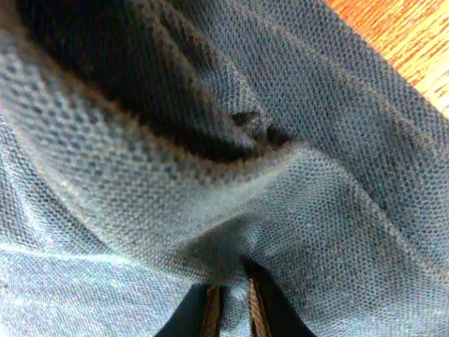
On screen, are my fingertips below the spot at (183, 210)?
yes
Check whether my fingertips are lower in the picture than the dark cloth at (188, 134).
yes
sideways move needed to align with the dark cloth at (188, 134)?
0.012 metres left
